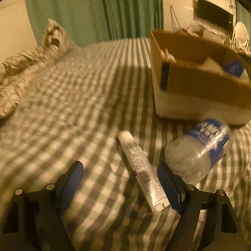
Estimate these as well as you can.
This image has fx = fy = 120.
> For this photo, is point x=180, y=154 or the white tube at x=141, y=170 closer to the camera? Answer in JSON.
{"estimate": "point x=180, y=154"}
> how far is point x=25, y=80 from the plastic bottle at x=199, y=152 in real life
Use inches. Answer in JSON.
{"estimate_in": 17.8}
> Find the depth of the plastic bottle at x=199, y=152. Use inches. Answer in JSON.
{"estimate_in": 4.2}
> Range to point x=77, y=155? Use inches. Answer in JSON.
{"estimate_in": 4.7}
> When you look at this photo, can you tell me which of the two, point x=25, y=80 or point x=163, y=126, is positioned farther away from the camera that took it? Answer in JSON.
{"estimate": "point x=25, y=80"}
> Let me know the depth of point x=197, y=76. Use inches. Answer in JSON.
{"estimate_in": 4.1}
